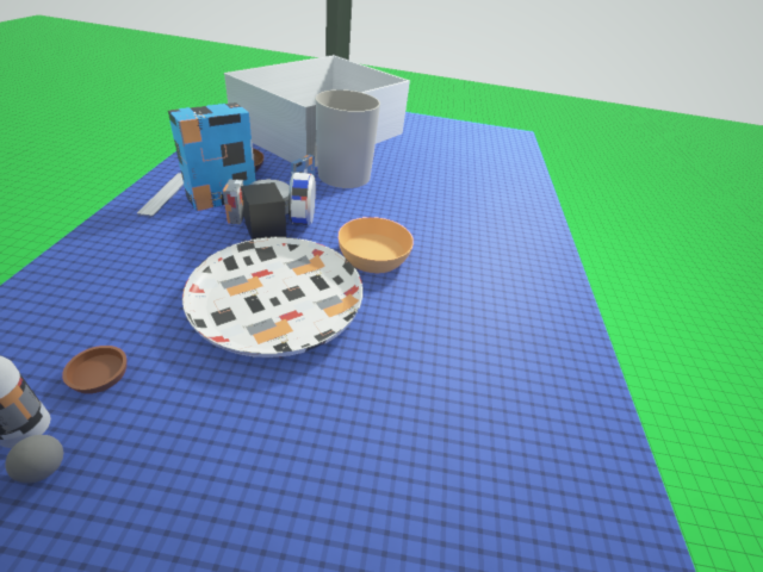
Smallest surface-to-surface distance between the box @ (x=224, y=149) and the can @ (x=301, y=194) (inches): 3.2 in
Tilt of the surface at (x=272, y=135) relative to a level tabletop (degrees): 90°
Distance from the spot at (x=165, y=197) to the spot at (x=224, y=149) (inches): 5.9 in
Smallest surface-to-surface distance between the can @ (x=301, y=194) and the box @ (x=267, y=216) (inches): 0.4 in
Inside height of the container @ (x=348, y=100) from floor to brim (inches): 5.8 in
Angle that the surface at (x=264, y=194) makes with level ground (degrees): 0°
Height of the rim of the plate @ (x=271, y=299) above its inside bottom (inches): 0.8 in
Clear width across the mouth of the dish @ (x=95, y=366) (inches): 2.1 in
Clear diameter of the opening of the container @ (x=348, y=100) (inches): 4.6 in
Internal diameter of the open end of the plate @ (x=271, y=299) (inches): 9.0 in
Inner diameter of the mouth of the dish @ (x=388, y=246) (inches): 4.6 in
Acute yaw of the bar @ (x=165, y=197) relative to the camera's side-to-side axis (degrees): 85°
